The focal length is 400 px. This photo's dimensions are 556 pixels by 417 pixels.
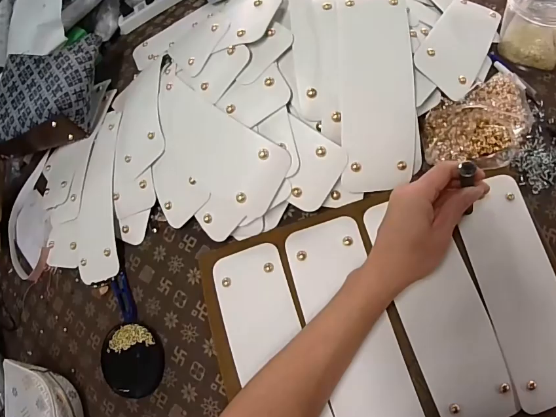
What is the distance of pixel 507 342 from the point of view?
339 mm

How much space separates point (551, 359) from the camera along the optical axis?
1.026 ft

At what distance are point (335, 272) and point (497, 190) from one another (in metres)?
0.209

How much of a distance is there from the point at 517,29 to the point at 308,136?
35.9 centimetres

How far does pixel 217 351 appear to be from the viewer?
0.444m

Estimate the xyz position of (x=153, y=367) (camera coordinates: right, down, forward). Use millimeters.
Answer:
(-168, 193, 464)

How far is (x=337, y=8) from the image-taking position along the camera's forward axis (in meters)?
0.449

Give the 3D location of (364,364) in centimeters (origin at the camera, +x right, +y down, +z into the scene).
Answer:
(8.1, 16.0, 38.3)

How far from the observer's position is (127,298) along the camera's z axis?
0.515m

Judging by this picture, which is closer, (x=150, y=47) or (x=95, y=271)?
(x=95, y=271)

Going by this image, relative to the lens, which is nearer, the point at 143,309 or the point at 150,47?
the point at 143,309

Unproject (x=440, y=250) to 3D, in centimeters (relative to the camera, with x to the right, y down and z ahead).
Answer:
(15.5, 4.1, 36.3)

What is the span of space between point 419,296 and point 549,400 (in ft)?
0.591

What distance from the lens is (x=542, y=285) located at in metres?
0.349

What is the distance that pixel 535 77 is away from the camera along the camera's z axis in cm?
47.9

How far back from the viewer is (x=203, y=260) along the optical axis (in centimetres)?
49.8

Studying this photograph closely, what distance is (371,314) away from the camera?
355mm

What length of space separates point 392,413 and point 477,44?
48.7 cm

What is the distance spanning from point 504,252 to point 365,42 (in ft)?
0.945

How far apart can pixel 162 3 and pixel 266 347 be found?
0.722 m
